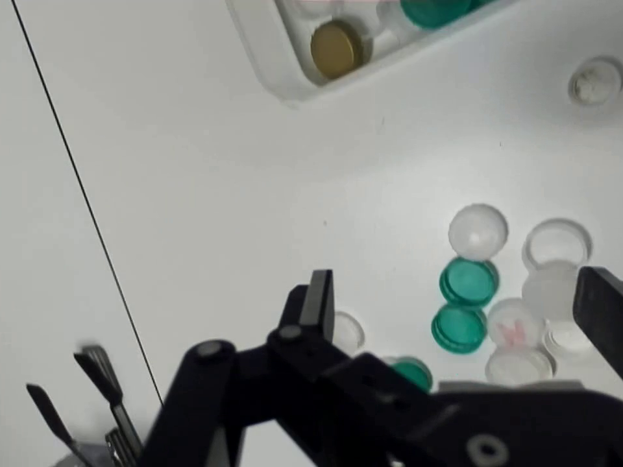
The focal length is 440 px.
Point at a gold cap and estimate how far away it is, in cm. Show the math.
Location: (335, 49)
Edge pixels: (312, 60), (360, 36)
Size in the image = sqrt((360 - 312)**2 + (60 - 36)**2) = 54 px
True size ~ 3.8 cm
Distance from the camera = focal length * true size / size in the image = 440 * 3.8 / 54 = 31.0 cm
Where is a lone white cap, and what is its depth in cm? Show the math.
Location: (596, 80)
Edge pixels: (596, 56), (596, 105)
Size in the image = 105 - 56 = 49 px
True size ~ 2.7 cm
Distance from the camera = focal length * true size / size in the image = 440 * 2.7 / 49 = 24.2 cm
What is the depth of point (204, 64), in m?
0.367
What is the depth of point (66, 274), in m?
0.542
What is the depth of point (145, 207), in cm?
44.9
